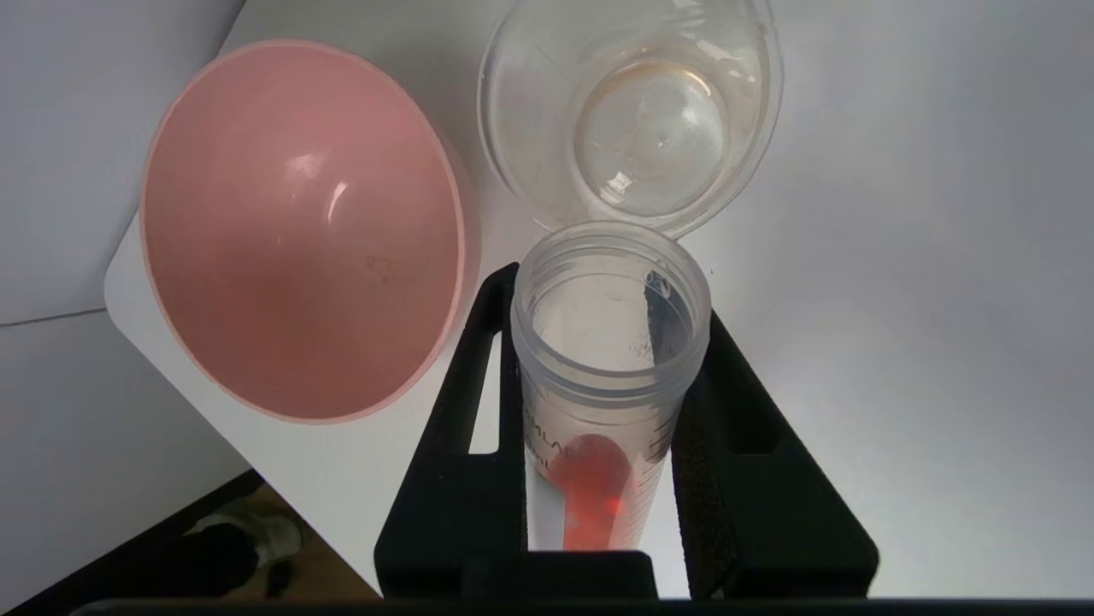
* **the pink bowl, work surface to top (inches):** 2.9
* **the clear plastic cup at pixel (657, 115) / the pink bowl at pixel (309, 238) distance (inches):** 7.2
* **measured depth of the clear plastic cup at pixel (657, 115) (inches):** 9.5
